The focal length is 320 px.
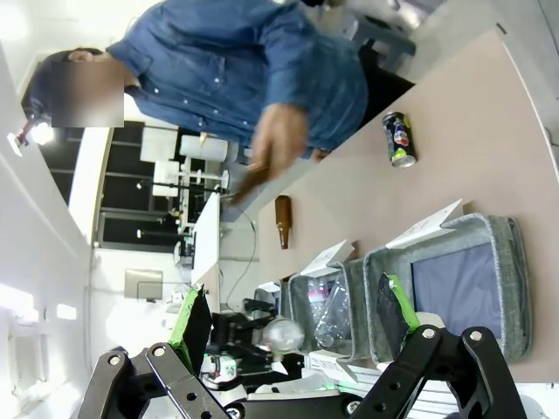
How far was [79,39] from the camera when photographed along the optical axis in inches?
151.16

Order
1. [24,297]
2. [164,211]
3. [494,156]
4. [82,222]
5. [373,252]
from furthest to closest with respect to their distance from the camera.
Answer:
1. [164,211]
2. [82,222]
3. [24,297]
4. [373,252]
5. [494,156]

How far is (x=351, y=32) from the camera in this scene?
5.182ft

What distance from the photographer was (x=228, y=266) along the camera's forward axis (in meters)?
2.60

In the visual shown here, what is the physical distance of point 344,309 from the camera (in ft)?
2.47

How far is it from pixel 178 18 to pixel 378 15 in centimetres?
177.8

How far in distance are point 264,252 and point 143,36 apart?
964mm

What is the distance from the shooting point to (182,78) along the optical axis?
721 mm

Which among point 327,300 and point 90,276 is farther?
point 90,276

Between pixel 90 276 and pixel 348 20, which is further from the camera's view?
pixel 90 276

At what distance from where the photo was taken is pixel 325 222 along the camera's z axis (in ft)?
3.04

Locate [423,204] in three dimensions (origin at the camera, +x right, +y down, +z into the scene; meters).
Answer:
(0.284, -0.022, 0.587)

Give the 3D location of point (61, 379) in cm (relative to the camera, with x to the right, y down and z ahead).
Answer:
(-266.3, 199.9, 286.0)

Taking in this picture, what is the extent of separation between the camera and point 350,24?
1.59 meters

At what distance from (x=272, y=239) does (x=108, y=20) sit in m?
4.63

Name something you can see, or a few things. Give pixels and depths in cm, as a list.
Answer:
- grey can [400,140]: 60.3 cm
- worktop [476,153]: 47.2 cm

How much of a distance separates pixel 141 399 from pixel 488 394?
11.0cm

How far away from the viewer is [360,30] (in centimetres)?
154.3
